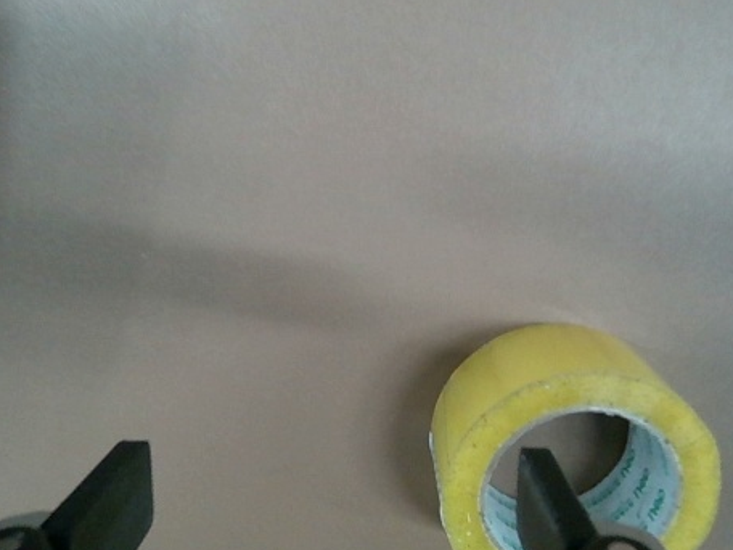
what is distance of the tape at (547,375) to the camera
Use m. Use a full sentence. Judging by eye, the tape at (547,375) is 0.236 m from the camera.
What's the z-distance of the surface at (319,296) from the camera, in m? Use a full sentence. The surface at (319,296) sits 0.272 m from the camera.
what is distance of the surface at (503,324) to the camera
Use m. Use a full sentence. The depth of the surface at (503,324) is 0.275 m.
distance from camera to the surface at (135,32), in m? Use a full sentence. The depth of the surface at (135,32) is 0.240 m.
